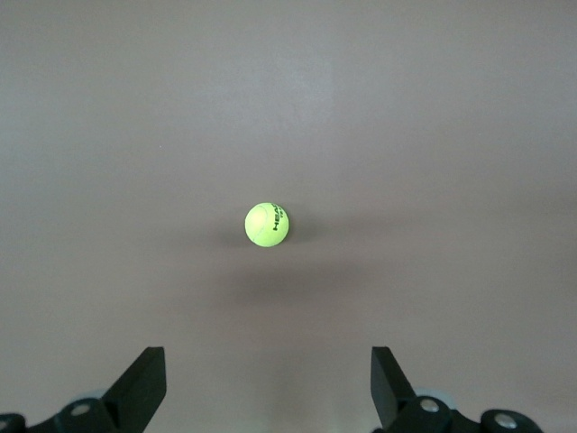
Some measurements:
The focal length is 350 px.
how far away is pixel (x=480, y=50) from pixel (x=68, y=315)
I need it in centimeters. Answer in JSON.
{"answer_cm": 77.9}
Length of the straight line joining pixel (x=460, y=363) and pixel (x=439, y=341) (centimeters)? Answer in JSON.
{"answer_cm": 5.7}
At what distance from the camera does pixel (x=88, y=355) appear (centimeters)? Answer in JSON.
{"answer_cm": 60.7}
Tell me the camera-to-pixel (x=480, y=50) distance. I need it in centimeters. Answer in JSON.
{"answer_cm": 50.4}
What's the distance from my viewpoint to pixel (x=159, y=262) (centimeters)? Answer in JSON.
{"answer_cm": 57.3}
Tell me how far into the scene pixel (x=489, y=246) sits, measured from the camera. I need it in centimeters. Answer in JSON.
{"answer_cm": 56.1}
